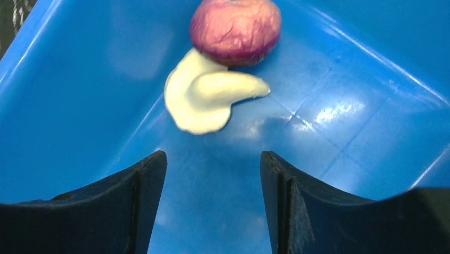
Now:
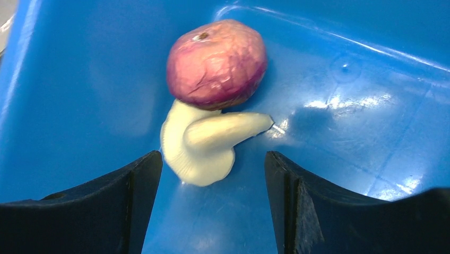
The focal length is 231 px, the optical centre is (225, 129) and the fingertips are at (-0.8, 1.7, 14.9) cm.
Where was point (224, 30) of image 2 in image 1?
out of view
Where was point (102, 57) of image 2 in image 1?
out of view
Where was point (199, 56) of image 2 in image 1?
[229, 13]
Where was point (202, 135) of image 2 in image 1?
[212, 85]
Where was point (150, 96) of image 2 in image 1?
[165, 42]
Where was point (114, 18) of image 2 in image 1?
out of view
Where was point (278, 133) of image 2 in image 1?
[271, 101]
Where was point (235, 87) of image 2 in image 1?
[253, 47]
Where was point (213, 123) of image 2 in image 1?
[224, 76]
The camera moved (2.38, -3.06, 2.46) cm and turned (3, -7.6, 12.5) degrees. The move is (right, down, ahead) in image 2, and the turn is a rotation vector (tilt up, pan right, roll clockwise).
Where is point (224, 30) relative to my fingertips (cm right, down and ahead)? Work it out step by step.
In image 1: out of view, so can't triangulate
Depth ~ 14.6 cm
Right of the camera = (x - centre x) * depth / focal length = (224 - 225) * 14.6 / 231 = -0.1 cm
Down from the camera = (y - centre y) * depth / focal length = (30 - 129) * 14.6 / 231 = -6.3 cm
Offset = (right, down, depth) - fingertips = (-0.1, -6.3, 14.6) - (-0.8, 1.7, 14.9) = (0.7, -8.0, -0.3) cm
Between the fingers? no
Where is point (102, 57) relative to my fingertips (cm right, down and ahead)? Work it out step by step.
In image 1: out of view, so can't triangulate
Depth ~ 14.1 cm
Right of the camera = (x - centre x) * depth / focal length = (102 - 225) * 14.1 / 231 = -7.5 cm
Down from the camera = (y - centre y) * depth / focal length = (57 - 129) * 14.1 / 231 = -4.4 cm
Offset = (right, down, depth) - fingertips = (-7.5, -4.4, 14.1) - (-0.8, 1.7, 14.9) = (-6.7, -6.1, -0.8) cm
Between the fingers? no
